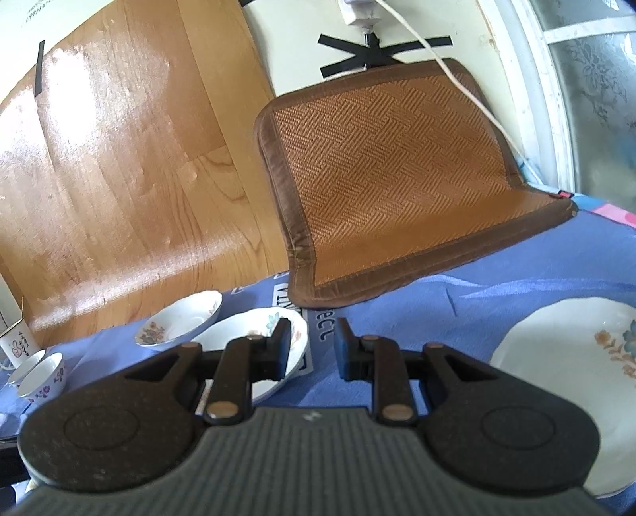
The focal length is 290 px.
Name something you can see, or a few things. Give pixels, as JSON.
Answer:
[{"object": "larger plate", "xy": [569, 357]}]

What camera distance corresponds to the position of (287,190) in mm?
386

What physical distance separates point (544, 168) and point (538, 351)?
0.47 m

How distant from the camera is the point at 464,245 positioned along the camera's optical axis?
0.839 ft

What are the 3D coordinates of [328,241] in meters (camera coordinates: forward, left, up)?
(0.390, -0.025, 0.018)

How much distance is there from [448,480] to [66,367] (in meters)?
0.49

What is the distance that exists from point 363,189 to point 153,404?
36.7 centimetres

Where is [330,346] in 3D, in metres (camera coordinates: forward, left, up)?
(0.202, -0.015, -0.065)

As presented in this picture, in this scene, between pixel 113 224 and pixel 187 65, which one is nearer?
pixel 187 65

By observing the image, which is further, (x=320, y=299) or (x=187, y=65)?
(x=187, y=65)

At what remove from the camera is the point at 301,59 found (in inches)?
14.01

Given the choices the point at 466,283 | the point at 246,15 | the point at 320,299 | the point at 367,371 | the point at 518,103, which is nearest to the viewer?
the point at 367,371

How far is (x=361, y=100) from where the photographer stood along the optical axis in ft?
1.16

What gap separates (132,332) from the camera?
35.8 centimetres

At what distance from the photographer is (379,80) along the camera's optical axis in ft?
1.14

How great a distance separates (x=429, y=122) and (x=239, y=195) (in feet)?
0.96

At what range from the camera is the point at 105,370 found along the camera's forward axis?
270mm

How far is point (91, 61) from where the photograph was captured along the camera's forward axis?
0.31 meters
